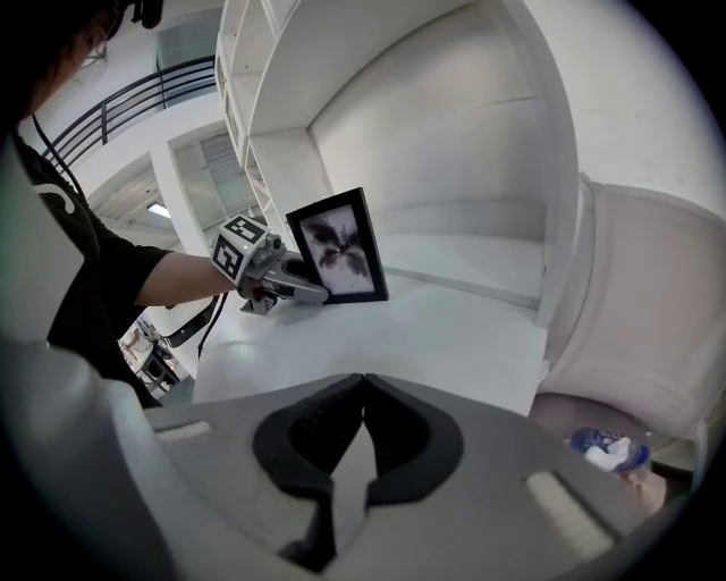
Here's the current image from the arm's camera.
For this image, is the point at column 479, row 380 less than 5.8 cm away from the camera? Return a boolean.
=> false
